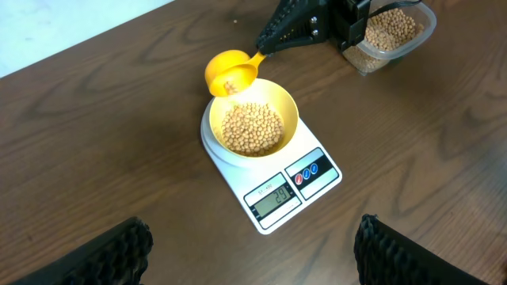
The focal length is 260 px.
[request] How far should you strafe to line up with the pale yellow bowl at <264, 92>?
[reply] Right 0.5 inches.
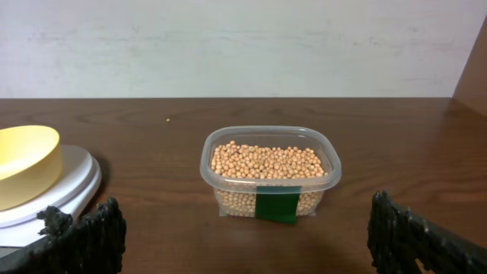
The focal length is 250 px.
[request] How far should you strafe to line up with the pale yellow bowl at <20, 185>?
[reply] Left 8.9 inches.
